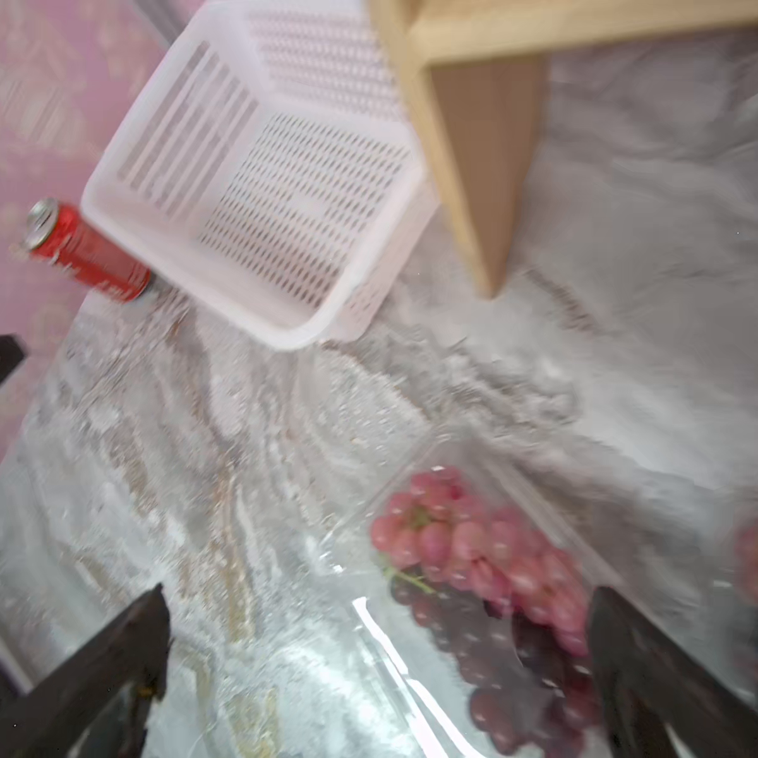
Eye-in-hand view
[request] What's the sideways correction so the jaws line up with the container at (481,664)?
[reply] 5.7 centimetres right
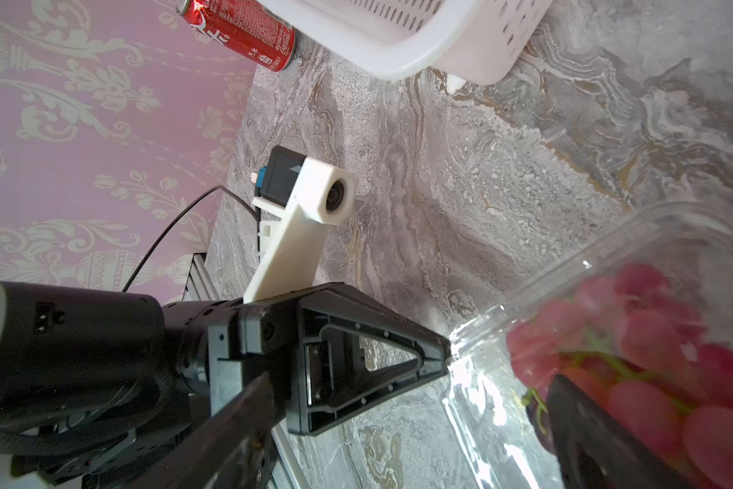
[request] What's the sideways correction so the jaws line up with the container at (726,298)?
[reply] 14.3 centimetres right
